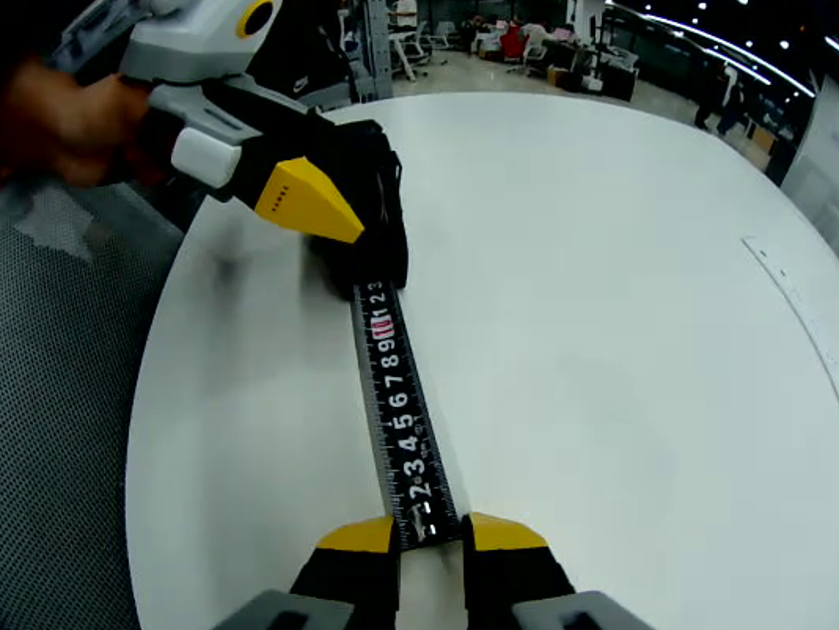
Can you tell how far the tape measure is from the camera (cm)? 12.4
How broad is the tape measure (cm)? 2.5
